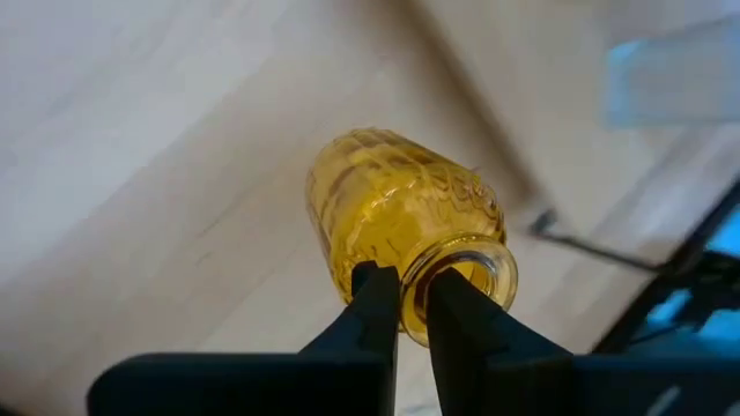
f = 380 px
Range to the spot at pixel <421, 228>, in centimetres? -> 10.5 centimetres
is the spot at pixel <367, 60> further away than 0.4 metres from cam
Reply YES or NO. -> NO
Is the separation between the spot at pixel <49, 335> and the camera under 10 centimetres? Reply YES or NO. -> NO
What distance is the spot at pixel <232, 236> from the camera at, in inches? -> 8.8 inches
